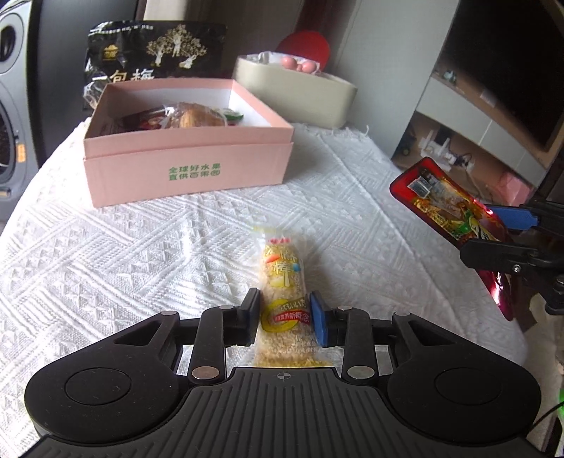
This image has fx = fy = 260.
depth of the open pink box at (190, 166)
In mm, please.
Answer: The camera is 218 mm from the open pink box at (190, 166).
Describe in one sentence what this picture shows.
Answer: A black gripper is at a wrapped item on a covered table, with an open box and other containers behind it and another black gripper holding a shiny packet at the right.
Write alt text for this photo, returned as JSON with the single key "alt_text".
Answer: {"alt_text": "Robot grippers handling packaged items on a cloth-covered table with an open box at the back"}
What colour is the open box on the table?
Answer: Pale pink
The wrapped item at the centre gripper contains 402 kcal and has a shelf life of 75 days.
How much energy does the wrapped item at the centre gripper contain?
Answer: It contains 402 kcal.
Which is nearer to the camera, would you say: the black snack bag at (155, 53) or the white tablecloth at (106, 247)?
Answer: Pretty sure it's the white tablecloth.
